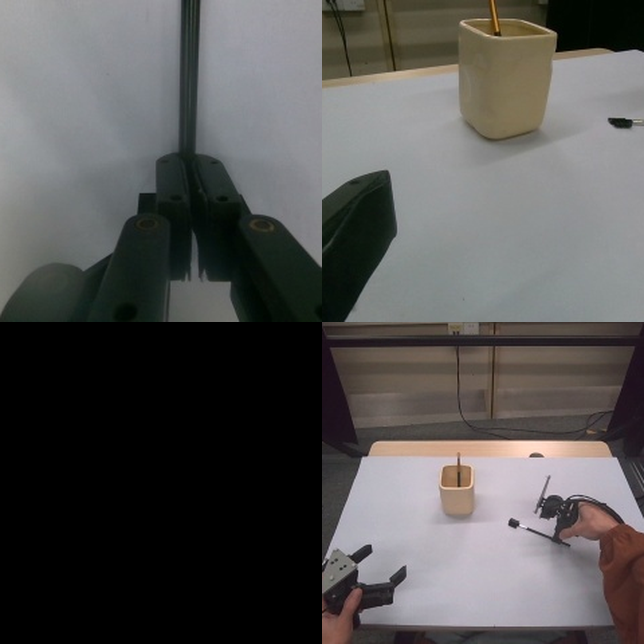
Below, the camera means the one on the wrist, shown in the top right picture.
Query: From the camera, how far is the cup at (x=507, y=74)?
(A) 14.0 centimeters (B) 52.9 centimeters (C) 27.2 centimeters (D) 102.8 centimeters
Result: (C)
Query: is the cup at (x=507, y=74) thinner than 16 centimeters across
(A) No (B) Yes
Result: (B)
